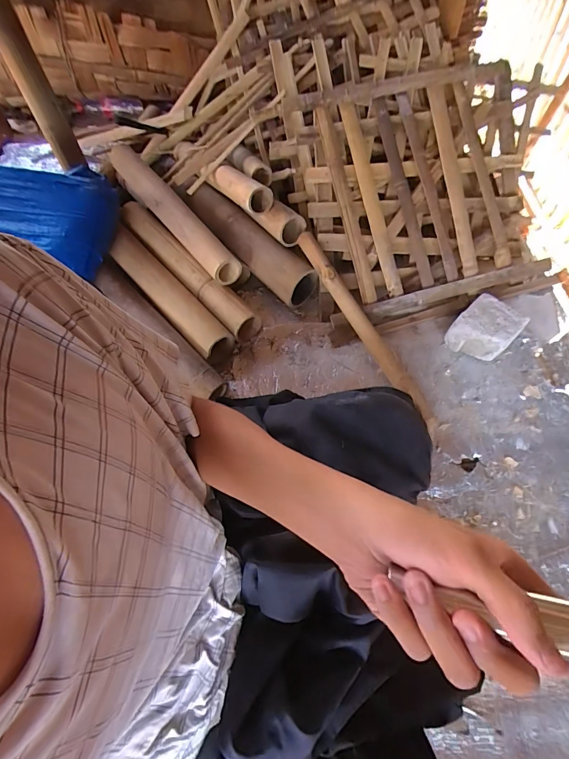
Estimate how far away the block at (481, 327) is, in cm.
85.9
